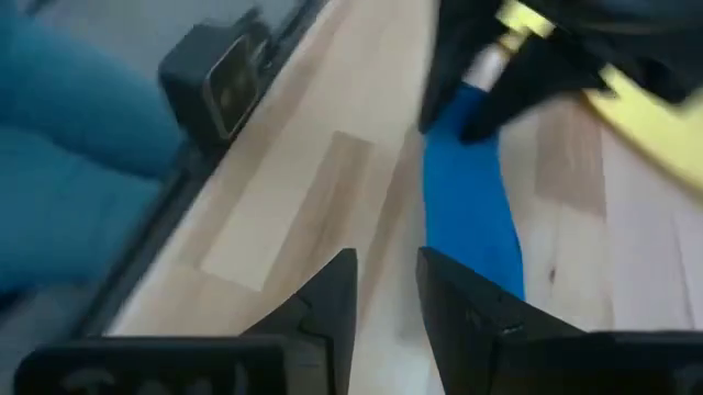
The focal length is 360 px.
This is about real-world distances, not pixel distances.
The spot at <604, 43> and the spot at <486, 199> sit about 95mm from each other.
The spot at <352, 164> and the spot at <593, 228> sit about 153mm from each other.
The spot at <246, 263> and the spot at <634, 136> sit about 271mm from each other.
